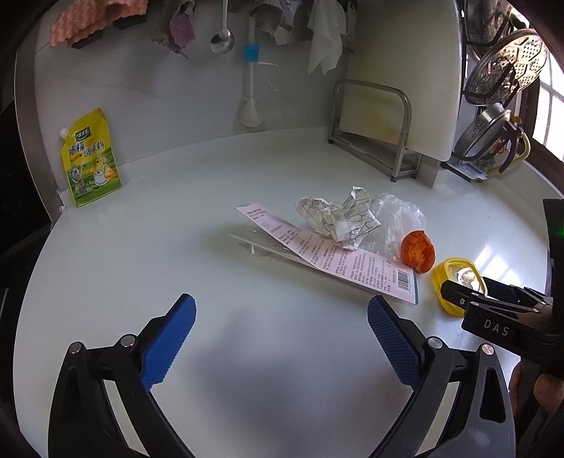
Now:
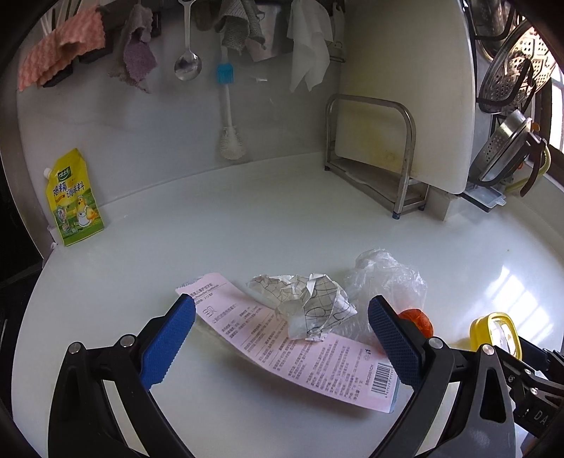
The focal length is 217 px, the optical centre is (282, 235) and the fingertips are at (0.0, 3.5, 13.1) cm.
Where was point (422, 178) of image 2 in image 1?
[416, 148]
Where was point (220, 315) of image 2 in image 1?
[274, 229]
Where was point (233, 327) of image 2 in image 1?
[285, 238]
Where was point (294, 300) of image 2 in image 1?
[338, 210]
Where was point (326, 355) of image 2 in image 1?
[360, 261]
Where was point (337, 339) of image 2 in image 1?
[364, 252]
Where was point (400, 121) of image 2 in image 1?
[399, 104]
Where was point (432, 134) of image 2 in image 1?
[424, 114]
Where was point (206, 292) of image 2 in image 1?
[259, 213]
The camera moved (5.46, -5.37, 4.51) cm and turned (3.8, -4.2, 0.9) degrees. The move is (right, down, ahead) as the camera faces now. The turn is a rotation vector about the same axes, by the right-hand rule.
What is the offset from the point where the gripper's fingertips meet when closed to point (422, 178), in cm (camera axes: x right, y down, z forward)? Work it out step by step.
In image 1: (416, 148)
Lens distortion: too large to triangulate
Depth by eye ≈ 23.7 cm
Right of the camera ≈ 18.7 cm
Down from the camera ≈ -7.7 cm
From the fingertips = (right, down, depth) - fingertips = (18.7, -7.7, 23.7) - (0.0, 3.5, 13.1) = (18.7, -11.2, 10.6) cm
Would closing now pinch that exact spot? no
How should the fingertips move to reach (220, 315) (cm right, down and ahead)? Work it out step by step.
In image 1: (274, 229)
Lens distortion: too large to triangulate
Depth by eye ≈ 15.3 cm
Right of the camera ≈ -4.7 cm
Down from the camera ≈ 6.1 cm
From the fingertips = (right, down, depth) - fingertips = (-4.7, 6.1, 15.3) - (0.0, 3.5, 13.1) = (-4.7, 2.6, 2.2) cm
Would closing now pinch that exact spot? no
